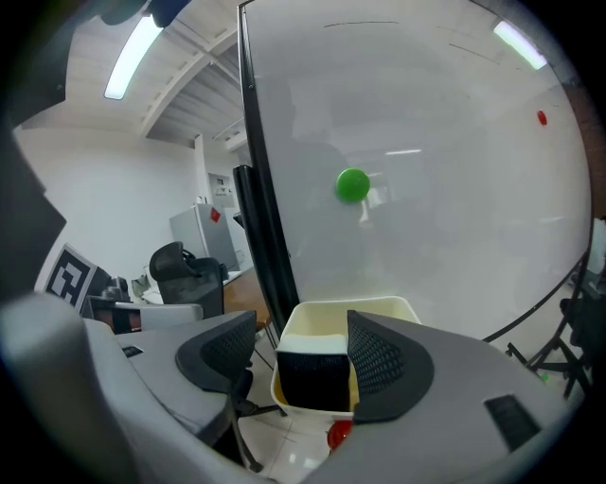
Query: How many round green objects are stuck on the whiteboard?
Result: One
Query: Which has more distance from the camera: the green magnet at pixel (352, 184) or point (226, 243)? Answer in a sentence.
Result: Of point (226, 243) and the green magnet at pixel (352, 184), the camera is farther from point (226, 243).
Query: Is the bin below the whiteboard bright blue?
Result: No, the bin below the whiteboard is cream or pale yellow.
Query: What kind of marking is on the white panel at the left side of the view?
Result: A black and white square marker pattern
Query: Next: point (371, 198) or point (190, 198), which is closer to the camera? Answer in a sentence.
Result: In the depth comparison of point (371, 198) and point (190, 198), the closer one is point (371, 198).
